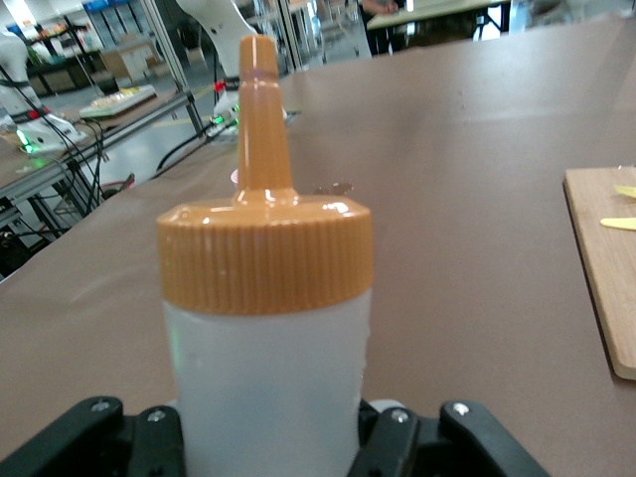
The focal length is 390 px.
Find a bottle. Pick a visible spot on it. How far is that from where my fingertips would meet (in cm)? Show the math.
Where the fingertips would meet: pixel (295, 380), depth ≈ 16.4 cm
Bottle: pixel (265, 268), depth ≈ 9.5 cm
Forward = object depth - fingertip depth = 9.5 - 16.4 = -6.9 cm
Right of the fingertips ≈ -0.3 cm
Down from the fingertips ≈ -5.3 cm
Total distance = √(forward² + right² + down²) = √((-6.9)² + (-0.3)² + (-5.3)²) = 8.7 cm
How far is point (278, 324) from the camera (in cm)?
9.8
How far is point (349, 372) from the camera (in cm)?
11.3
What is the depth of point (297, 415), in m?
0.106
